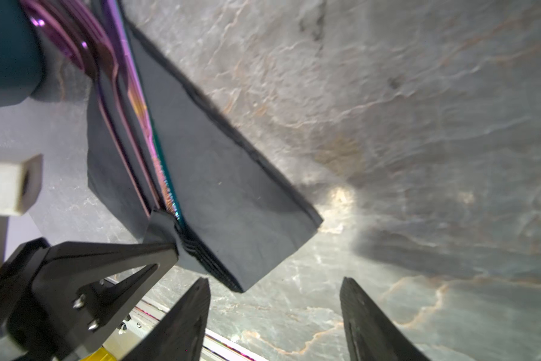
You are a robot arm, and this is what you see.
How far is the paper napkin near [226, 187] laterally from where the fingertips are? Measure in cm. 3.1 cm left
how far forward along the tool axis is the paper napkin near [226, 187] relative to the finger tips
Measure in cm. 5.6 cm
